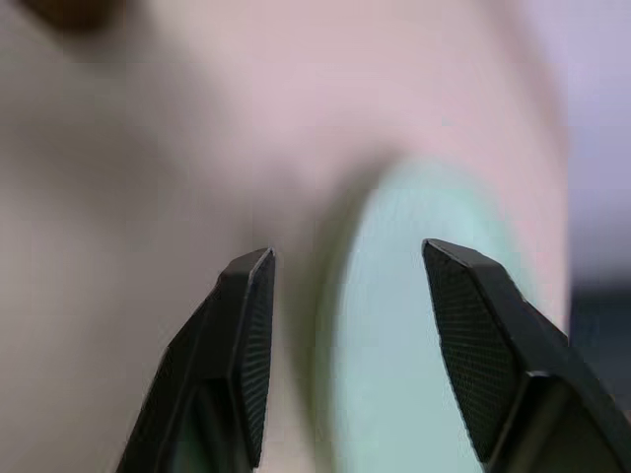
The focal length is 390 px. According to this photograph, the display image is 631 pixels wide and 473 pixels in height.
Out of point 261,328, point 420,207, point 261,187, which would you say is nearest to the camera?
point 261,328

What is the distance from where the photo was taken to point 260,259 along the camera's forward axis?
87mm

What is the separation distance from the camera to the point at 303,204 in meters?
0.165

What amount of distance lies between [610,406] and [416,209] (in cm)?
16.4

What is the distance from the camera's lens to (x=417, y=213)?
0.214 metres

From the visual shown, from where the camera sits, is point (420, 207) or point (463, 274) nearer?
point (463, 274)

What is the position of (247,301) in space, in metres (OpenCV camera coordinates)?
(-0.011, 0.012, 0.071)

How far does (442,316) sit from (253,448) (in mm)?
50

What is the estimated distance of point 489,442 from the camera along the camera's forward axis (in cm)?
6.8

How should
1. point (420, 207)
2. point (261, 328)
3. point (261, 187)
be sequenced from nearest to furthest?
1. point (261, 328)
2. point (261, 187)
3. point (420, 207)

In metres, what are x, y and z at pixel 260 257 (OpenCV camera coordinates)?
(-0.011, 0.005, 0.088)

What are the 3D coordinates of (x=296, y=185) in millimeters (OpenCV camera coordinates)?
(-6, -22, 165)

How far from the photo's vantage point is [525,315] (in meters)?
0.066

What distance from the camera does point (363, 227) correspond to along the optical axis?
0.165m

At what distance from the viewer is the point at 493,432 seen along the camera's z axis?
0.067m

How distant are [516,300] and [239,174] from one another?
4.16 inches

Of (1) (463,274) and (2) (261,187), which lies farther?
(2) (261,187)

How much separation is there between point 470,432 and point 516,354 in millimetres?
25

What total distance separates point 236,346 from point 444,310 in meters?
0.049

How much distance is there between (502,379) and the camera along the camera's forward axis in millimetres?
63

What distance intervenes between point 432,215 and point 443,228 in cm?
1.3

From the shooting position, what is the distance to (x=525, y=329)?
0.208 feet

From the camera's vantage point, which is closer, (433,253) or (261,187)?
(433,253)
